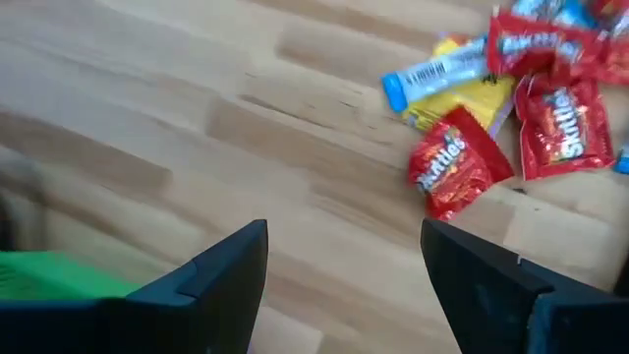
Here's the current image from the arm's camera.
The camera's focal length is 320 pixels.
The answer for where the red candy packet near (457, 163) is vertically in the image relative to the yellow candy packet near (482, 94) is down.
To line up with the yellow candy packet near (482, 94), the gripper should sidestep right.
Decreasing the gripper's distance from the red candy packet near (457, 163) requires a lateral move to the right.
